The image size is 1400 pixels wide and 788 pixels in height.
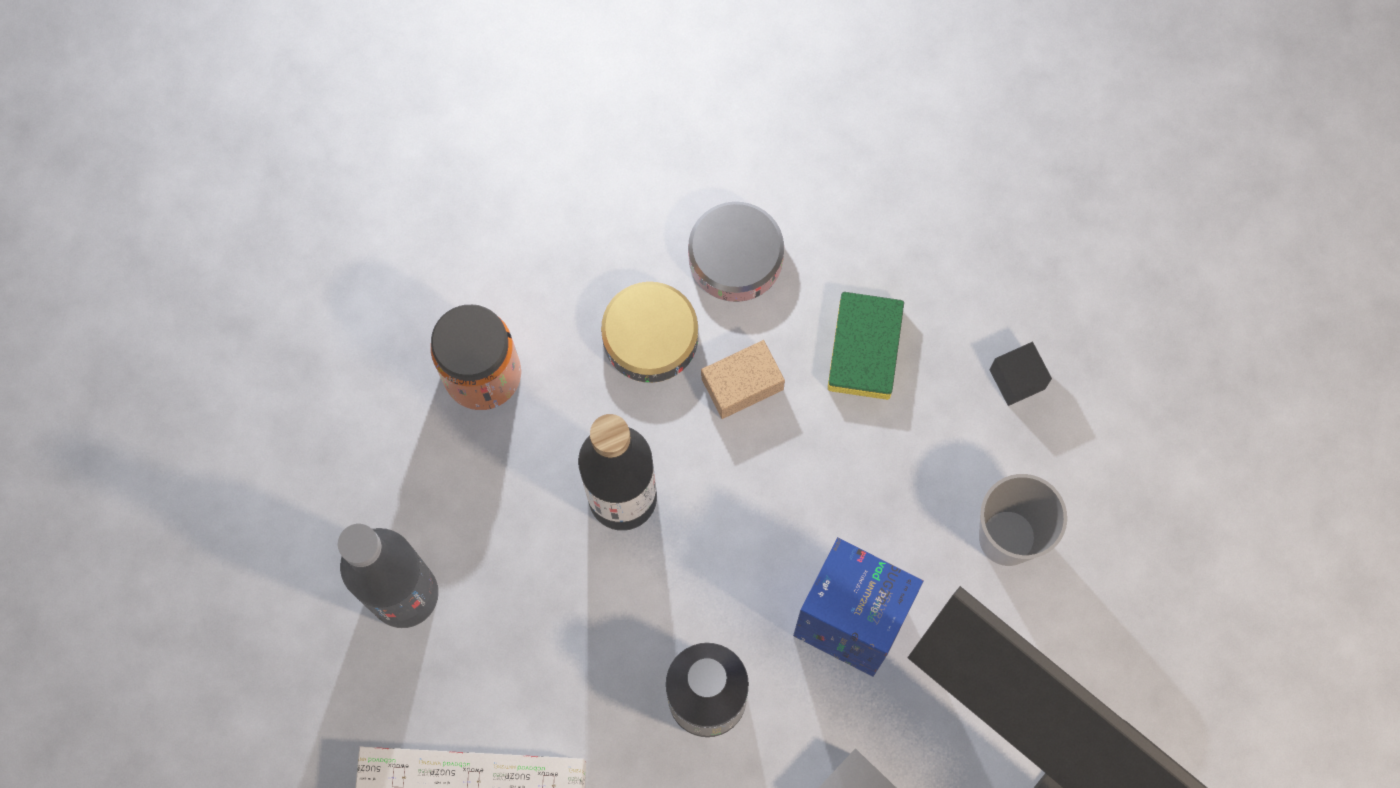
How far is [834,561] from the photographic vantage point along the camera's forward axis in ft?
5.156

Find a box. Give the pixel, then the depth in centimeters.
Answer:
(742, 379), 172.6 centimeters

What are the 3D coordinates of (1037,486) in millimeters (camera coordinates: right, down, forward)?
(280, 77, 1653)

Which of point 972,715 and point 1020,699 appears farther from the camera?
point 972,715

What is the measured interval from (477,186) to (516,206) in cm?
4.1

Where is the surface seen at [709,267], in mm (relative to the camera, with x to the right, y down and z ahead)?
(8, -111, 1751)

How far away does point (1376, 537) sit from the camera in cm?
172.1

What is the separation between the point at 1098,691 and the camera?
5.540 feet

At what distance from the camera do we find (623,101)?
6.005 feet

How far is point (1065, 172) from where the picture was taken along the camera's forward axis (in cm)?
181.0

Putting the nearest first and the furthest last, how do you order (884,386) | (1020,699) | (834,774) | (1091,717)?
(1091,717) < (1020,699) < (834,774) < (884,386)

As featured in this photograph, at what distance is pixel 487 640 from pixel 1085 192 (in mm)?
668

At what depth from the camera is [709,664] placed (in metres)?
1.557

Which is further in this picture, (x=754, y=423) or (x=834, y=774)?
(x=754, y=423)

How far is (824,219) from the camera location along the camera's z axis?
5.904ft

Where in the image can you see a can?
(650, 332)

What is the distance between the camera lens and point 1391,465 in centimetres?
173.8

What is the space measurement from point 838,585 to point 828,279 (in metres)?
0.334

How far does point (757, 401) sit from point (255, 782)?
536 mm
